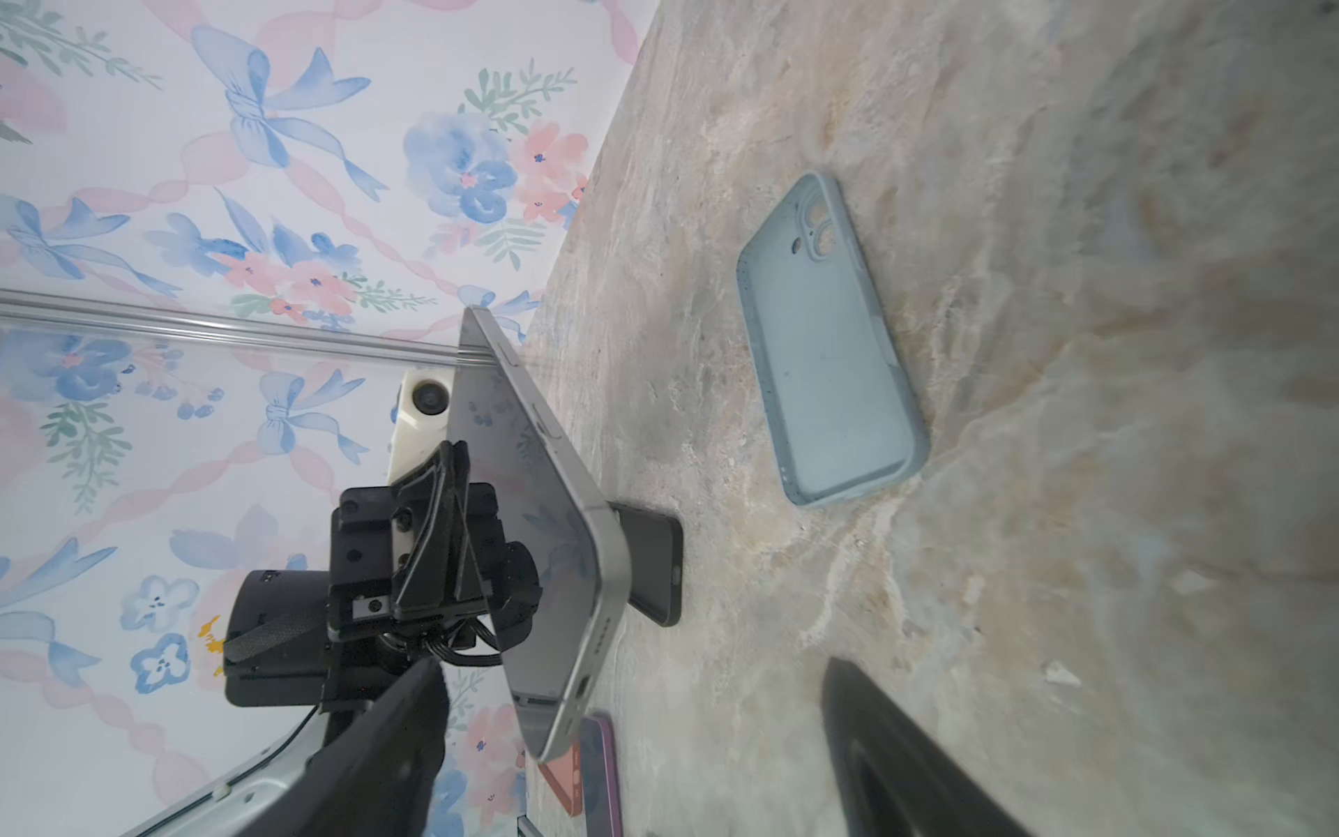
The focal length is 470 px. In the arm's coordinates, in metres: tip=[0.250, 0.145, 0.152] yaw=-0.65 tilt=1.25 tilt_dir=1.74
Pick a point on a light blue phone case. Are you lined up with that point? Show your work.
Light blue phone case: at (839, 402)
Where the gripper would land if it went straight down: (1022, 630)
Offset right in the image ≈ -0.059 m
Offset up in the image ≈ 0.086 m
Image right, in the arm's axes = (cos(yaw), sin(yaw)) = (cos(-0.65), sin(-0.65)) = (0.796, -0.605)
Image up, in the arm's axes = (-sin(yaw), cos(yaw)) = (0.605, 0.796)
Move = offset right * image right + offset up * image up = -0.059 * (0.796, -0.605) + 0.086 * (0.605, 0.796) = (0.005, 0.104) m
New position = tip + move = (0.250, 0.145) + (0.005, 0.104) = (0.255, 0.249) m
Distance to move = sqrt(0.005^2 + 0.104^2) = 0.104 m
Lined up (within 0.02 m)? 0.104 >= 0.02, so no
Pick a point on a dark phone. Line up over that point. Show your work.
Dark phone: at (653, 533)
Where the gripper would land if it went straight down: (1022, 630)
Offset right in the image ≈ -0.244 m
Offset up in the image ≈ 0.032 m
Image right, in the arm's axes = (cos(yaw), sin(yaw)) = (cos(-0.65), sin(-0.65)) = (0.796, -0.605)
Image up, in the arm's axes = (-sin(yaw), cos(yaw)) = (0.605, 0.796)
Move = offset right * image right + offset up * image up = -0.244 * (0.796, -0.605) + 0.032 * (0.605, 0.796) = (-0.175, 0.173) m
New position = tip + move = (0.250, 0.145) + (-0.175, 0.173) = (0.075, 0.318) m
Distance to move = sqrt((-0.175)^2 + 0.173^2) = 0.246 m
Already lined up (within 0.02 m)? 0.246 >= 0.02, so no
